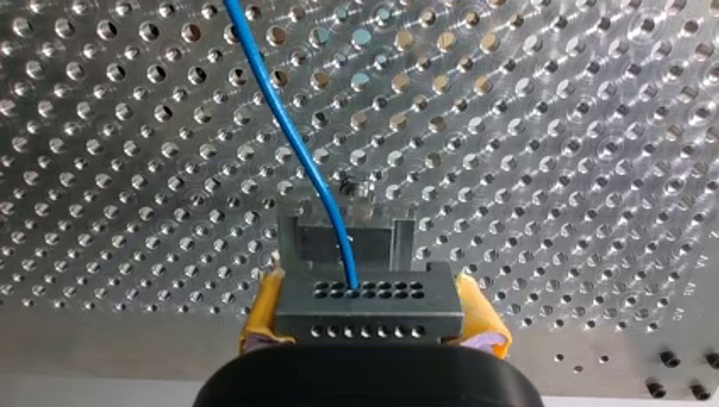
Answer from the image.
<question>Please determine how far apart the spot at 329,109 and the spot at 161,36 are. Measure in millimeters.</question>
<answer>~86 mm</answer>
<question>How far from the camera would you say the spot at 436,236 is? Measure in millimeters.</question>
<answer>~297 mm</answer>
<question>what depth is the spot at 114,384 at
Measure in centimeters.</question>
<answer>~37 cm</answer>
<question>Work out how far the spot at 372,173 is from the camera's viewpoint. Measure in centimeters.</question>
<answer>~28 cm</answer>
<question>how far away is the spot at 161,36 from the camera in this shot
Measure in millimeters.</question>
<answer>~244 mm</answer>
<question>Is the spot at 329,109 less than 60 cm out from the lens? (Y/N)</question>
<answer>Y</answer>
